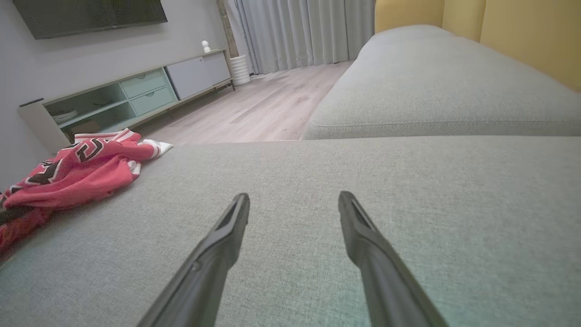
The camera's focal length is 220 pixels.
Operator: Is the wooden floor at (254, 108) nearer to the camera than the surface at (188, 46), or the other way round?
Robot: wooden floor at (254, 108)
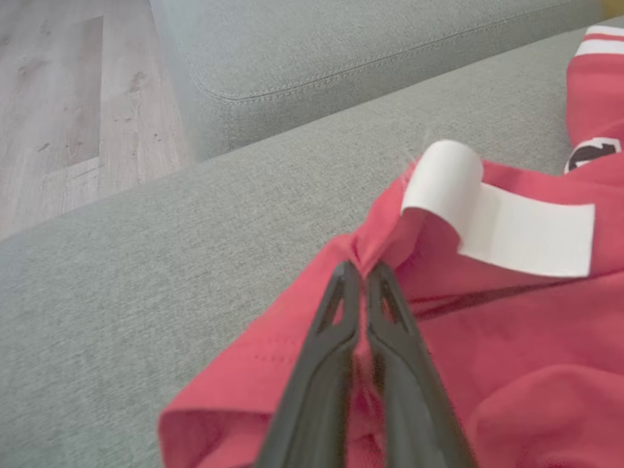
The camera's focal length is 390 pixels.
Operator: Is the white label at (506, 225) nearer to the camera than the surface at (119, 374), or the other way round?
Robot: white label at (506, 225)
